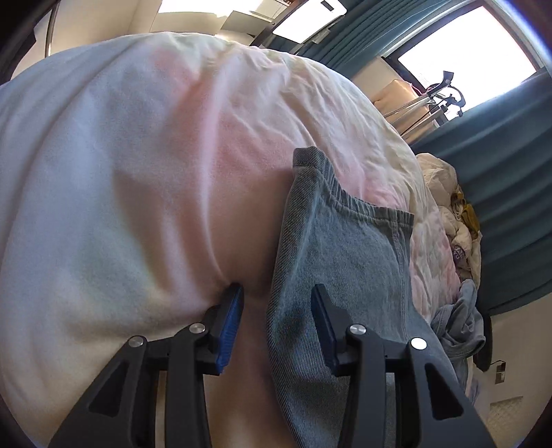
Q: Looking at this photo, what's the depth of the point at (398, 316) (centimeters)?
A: Somewhere near 18.0 cm.
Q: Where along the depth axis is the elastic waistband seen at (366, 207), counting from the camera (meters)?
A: Maybe 0.194 m.
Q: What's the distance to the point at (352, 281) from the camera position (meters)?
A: Roughly 0.155 m.
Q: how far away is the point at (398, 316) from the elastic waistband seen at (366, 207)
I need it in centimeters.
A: The distance is about 11.8 cm.
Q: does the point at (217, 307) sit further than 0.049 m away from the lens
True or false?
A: true
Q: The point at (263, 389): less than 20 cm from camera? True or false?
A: true
